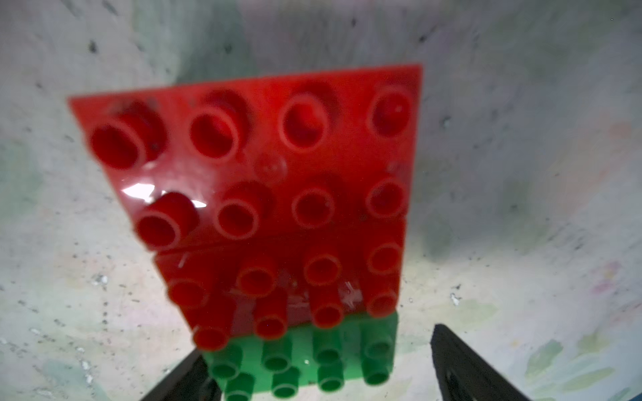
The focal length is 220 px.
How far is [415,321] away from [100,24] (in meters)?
0.180

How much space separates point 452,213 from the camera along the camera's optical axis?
0.106m

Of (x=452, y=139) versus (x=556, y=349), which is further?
(x=556, y=349)

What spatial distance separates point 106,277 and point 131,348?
0.046 meters

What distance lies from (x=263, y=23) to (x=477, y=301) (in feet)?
0.548

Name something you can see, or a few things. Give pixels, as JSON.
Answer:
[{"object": "green brick", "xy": [306, 351]}, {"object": "red-green lego block", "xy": [278, 173]}]

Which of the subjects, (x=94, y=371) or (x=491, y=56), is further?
(x=94, y=371)

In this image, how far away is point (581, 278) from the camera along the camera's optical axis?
14.0cm

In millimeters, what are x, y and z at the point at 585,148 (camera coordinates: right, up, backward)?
(114, 24, -99)

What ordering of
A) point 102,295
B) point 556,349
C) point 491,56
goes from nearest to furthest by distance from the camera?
point 491,56
point 102,295
point 556,349

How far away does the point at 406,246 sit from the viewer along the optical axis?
11.1 centimetres

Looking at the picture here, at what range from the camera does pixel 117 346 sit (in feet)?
0.386

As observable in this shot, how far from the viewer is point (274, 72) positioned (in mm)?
73

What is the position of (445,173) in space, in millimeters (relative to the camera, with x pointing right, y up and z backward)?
(52, 13, -96)

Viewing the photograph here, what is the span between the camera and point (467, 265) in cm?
12.2

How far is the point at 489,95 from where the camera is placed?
84mm

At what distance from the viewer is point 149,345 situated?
0.120 meters

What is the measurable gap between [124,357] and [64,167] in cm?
10.1
